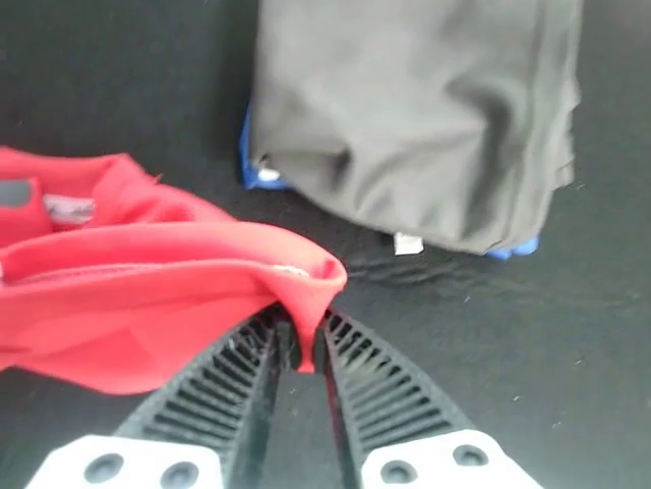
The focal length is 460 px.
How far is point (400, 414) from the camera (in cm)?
8.9
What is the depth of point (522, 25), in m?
0.26
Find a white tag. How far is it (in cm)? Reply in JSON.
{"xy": [405, 245], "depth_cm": 27.4}
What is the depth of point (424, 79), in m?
0.26
